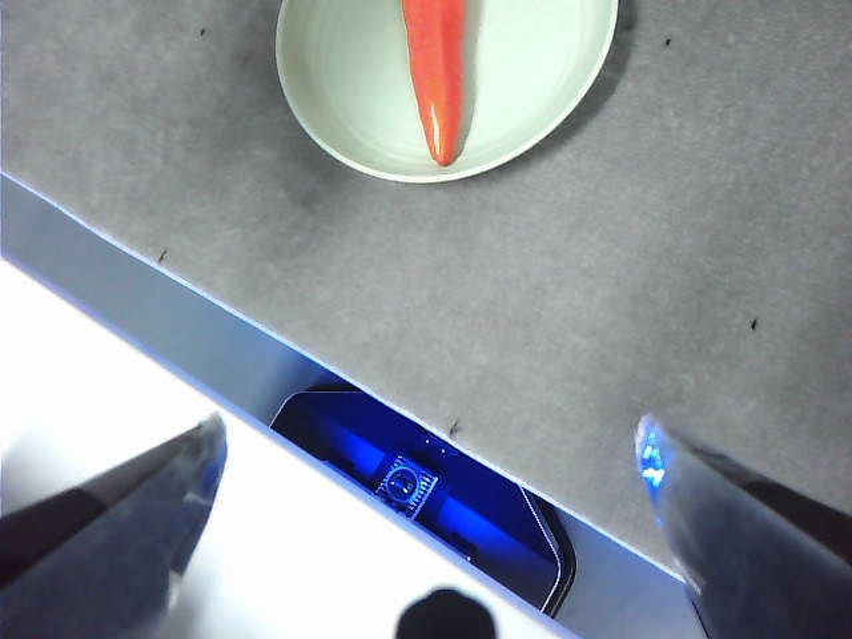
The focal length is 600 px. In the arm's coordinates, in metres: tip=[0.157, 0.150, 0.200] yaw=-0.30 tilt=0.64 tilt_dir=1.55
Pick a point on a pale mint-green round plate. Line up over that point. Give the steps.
Pale mint-green round plate: at (534, 52)
Spot straight below the gripper: (504, 452)
Offset right in the picture ≈ 0.021 m
Offset up in the picture ≈ 0.229 m
Picture right, in the arm's axes = (cos(yaw), sin(yaw)) = (cos(-0.30), sin(-0.30)) = (0.955, -0.296)
Picture up, in the arm's axes = (-sin(yaw), cos(yaw)) = (0.296, 0.955)
Move = offset right × picture right + offset up × picture up = 0.021 × (0.955, -0.296) + 0.229 × (0.296, 0.955) = (0.088, 0.212) m
Target = tip + move = (0.157, 0.150) + (0.088, 0.212) = (0.245, 0.362) m
Distance to move = √(0.088² + 0.212²) = 0.230 m
Lined up to begin with (within 0.02 m)? 0.230 ≥ 0.02, so no
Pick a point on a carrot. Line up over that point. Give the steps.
Carrot: at (433, 20)
Spot straight below the gripper: (504, 452)
Offset right in the picture ≈ -0.035 m
Offset up in the picture ≈ 0.241 m
Picture right, in the arm's axes = (cos(yaw), sin(yaw)) = (cos(-0.30), sin(-0.30)) = (0.955, -0.296)
Picture up, in the arm's axes = (-sin(yaw), cos(yaw)) = (0.296, 0.955)
Move = offset right × picture right + offset up × picture up = -0.035 × (0.955, -0.296) + 0.241 × (0.296, 0.955) = (0.038, 0.241) m
Target = tip + move = (0.157, 0.150) + (0.038, 0.241) = (0.195, 0.391) m
Distance to move = √(0.038² + 0.241²) = 0.244 m
Lined up to begin with (within 0.02 m)? 0.244 ≥ 0.02, so no
